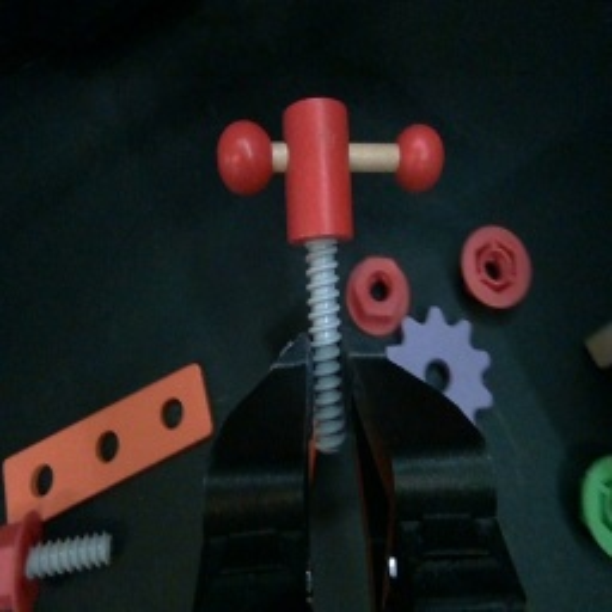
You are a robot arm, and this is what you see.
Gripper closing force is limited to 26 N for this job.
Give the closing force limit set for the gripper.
26 N
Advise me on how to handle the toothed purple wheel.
Grip it gently by its flat faces so the teeth don't slip or get bent.
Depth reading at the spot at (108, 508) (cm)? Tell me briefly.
Somewhere near 19.8 cm.
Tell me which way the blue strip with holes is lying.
The strip with holes is orange, not blue, and it lies diagonally at the lower left.
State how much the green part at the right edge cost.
I can't tell what the green part cost from a photo.
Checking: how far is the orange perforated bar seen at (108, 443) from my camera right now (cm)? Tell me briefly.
I'd estimate 20.7 cm.
